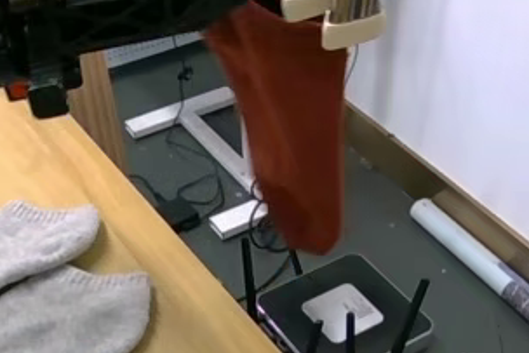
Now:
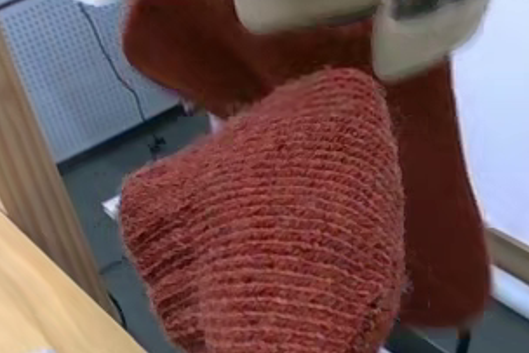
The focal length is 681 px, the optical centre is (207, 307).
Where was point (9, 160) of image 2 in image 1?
hidden
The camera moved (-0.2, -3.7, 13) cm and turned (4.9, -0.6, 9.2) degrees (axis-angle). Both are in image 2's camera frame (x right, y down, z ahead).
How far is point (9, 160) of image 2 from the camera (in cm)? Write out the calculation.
In image 1: hidden, so can't triangulate
Estimated depth ≈ 42.8 cm
